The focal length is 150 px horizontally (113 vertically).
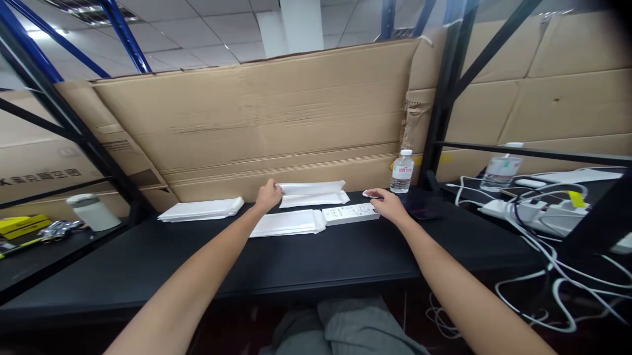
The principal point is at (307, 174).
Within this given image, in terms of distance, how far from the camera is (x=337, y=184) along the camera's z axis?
56.8cm

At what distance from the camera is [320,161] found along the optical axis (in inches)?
23.24

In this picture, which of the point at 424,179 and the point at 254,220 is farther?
the point at 424,179

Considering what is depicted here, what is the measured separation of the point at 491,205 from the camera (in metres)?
0.426

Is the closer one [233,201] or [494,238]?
[494,238]

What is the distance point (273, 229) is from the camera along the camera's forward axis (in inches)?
16.41

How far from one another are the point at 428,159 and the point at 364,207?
369 millimetres

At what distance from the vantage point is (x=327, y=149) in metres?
0.578

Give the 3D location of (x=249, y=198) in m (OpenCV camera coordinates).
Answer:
(-0.236, 0.131, 0.615)

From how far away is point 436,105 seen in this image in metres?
0.484

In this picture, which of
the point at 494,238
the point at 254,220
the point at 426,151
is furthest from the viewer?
the point at 426,151

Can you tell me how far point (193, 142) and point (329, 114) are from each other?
1.623 ft

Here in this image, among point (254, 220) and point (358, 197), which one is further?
point (358, 197)

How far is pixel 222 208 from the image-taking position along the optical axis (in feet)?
1.773

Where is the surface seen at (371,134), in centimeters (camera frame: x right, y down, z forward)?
(23.7, -19.2, 56.3)

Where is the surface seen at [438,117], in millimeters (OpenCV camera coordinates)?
(426, -243, 496)

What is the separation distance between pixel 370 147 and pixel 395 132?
4.35 inches

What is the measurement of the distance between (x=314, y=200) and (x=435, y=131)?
529 mm

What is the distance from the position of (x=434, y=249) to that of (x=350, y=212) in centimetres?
20.1

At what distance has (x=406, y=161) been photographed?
0.524 metres

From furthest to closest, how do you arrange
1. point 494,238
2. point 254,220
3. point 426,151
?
point 426,151 → point 494,238 → point 254,220

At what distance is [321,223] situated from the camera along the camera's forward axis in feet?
1.385

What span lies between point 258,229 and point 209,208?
10.15 inches
